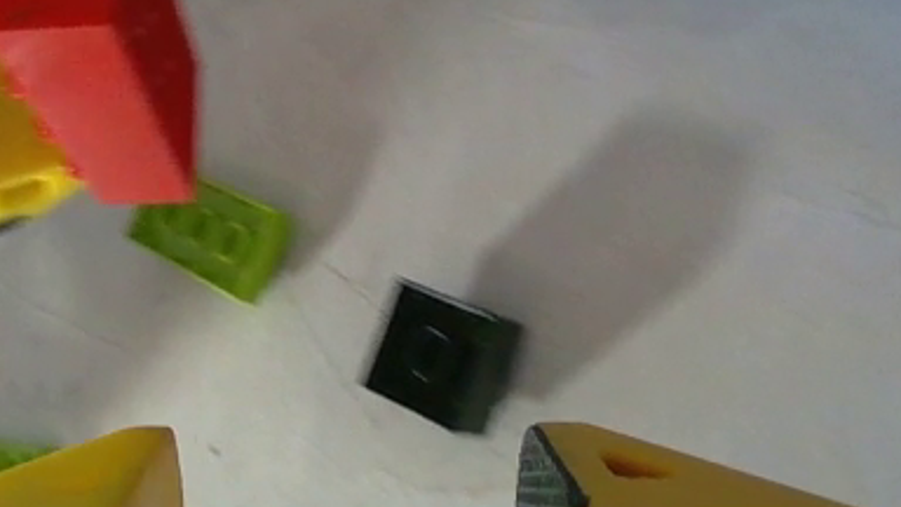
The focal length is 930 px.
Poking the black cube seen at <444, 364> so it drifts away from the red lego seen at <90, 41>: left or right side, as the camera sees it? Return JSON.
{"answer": "left"}
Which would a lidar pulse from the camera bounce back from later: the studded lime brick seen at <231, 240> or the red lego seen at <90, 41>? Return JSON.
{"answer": "the studded lime brick"}
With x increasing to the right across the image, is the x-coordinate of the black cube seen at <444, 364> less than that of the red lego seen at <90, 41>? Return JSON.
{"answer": "no"}
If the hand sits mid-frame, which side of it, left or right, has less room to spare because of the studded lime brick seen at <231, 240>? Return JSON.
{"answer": "left"}
